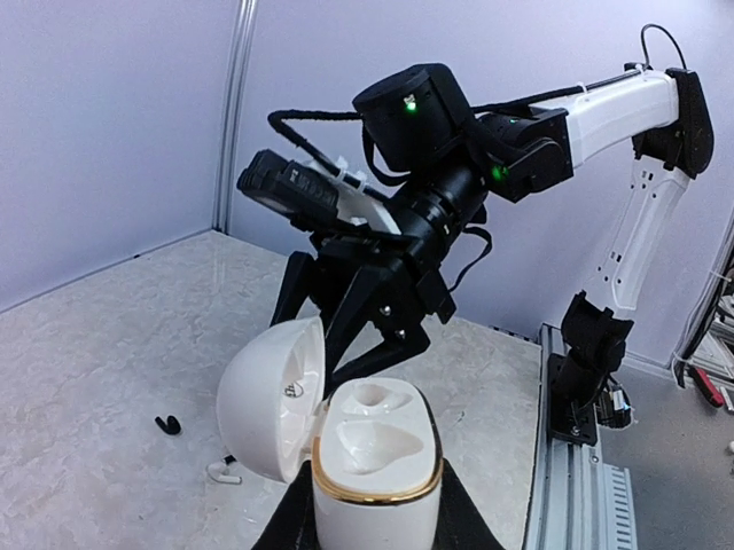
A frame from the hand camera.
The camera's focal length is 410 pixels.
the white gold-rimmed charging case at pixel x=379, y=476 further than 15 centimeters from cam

Nope.

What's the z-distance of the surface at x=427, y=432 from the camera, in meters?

About 0.073 meters.

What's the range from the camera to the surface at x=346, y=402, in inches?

About 3.2 inches.

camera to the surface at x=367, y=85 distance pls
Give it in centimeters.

About 69.5 centimeters.

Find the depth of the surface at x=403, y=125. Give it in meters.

About 0.252 meters.

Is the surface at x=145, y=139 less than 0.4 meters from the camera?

Nope.

